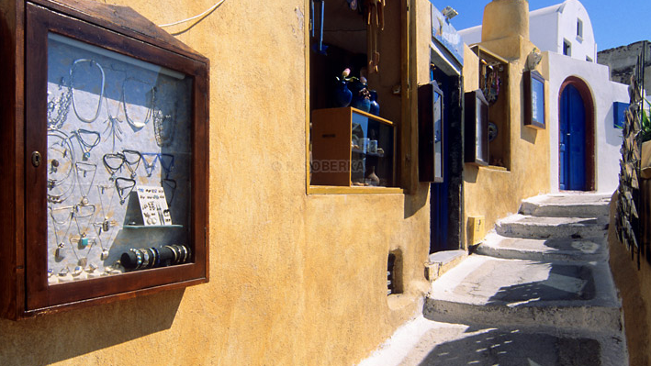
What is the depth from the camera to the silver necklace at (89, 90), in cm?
179.8
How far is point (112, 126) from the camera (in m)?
1.88
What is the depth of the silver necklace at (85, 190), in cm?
175.8
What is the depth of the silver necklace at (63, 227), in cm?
164.9
